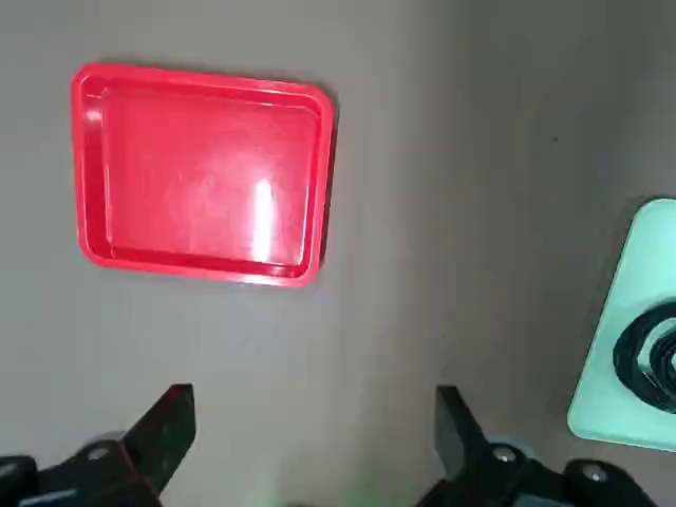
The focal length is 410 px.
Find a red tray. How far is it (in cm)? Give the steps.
Position in the image: (203, 169)
Edges: (75, 163), (326, 187)
Apparent size = √((326 - 75)² + (187 - 163)²) = 252 px
Actual size ≈ 33.6 cm
Distance from the camera = focal length × actual size / apparent size = 410 × 33.6 / 252 = 54.7 cm
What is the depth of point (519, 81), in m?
0.524
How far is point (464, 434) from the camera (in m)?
0.106
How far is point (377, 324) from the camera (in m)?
0.613
